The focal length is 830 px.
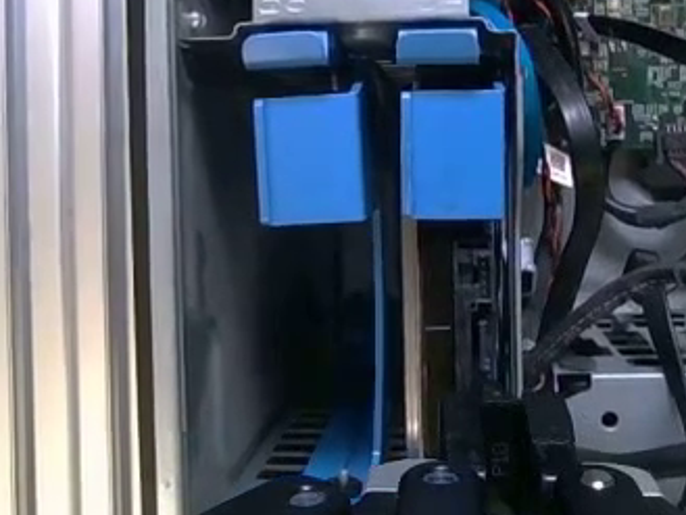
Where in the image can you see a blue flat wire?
[380, 365]

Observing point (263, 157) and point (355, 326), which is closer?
point (263, 157)

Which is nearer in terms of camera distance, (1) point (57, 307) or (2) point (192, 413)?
(2) point (192, 413)

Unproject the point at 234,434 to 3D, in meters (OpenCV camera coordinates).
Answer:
(-0.027, 0.044, 0.218)

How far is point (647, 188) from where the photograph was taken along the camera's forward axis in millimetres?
292

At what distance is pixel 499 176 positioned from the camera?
0.16 metres

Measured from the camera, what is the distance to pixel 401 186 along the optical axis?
0.549 ft

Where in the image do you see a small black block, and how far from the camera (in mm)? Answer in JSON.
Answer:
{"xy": [495, 418], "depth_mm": 162}

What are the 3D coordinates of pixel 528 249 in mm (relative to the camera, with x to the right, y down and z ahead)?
(50, -2, 221)

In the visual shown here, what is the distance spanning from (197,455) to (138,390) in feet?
0.08

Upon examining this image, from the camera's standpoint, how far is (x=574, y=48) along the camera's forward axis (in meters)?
0.22

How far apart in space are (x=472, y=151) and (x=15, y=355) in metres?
0.25

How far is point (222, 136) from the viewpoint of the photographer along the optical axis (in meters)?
0.20

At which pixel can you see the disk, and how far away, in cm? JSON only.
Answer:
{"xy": [468, 290], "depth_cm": 17.2}

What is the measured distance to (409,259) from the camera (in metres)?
0.17

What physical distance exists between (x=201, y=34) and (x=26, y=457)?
0.793 feet

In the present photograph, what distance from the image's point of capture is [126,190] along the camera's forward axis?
33.8 cm

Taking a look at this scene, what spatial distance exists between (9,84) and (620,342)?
0.25 metres

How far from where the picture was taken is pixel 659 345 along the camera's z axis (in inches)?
9.04

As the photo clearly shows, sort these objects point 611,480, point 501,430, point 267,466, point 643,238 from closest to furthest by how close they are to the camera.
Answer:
point 611,480, point 501,430, point 267,466, point 643,238
